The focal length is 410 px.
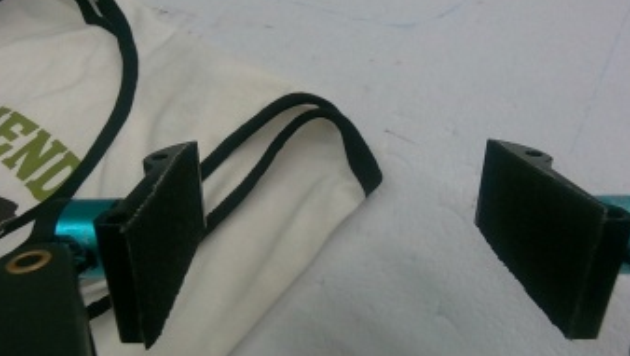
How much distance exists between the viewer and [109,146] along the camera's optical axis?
0.605 feet

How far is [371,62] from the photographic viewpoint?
0.20 m

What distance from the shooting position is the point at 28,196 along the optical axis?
0.17m

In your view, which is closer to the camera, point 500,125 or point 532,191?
point 532,191

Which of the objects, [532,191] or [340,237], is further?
[340,237]

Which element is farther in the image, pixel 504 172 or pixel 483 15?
pixel 483 15

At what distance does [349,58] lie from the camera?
19.9 centimetres

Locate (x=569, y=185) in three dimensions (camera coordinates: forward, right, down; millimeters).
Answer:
(75, 46, 1)

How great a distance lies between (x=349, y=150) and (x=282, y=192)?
3.2 cm

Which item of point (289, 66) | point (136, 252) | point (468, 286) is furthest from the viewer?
point (289, 66)

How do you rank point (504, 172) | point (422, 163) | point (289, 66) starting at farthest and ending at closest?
point (289, 66)
point (422, 163)
point (504, 172)

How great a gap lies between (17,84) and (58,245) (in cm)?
21.5

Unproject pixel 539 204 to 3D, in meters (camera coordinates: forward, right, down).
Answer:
(0.081, 0.044, 0.005)

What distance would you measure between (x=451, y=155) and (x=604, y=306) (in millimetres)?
93

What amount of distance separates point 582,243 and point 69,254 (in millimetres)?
85

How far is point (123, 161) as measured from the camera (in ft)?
0.58

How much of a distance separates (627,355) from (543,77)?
0.11 m

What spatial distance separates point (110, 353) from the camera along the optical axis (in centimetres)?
13.1

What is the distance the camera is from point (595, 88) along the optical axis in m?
0.17

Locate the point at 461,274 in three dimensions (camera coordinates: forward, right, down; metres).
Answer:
(0.133, 0.047, 0.031)

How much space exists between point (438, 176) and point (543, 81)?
0.07 meters

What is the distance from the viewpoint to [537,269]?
0.08 m

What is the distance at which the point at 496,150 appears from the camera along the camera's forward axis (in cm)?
9.4
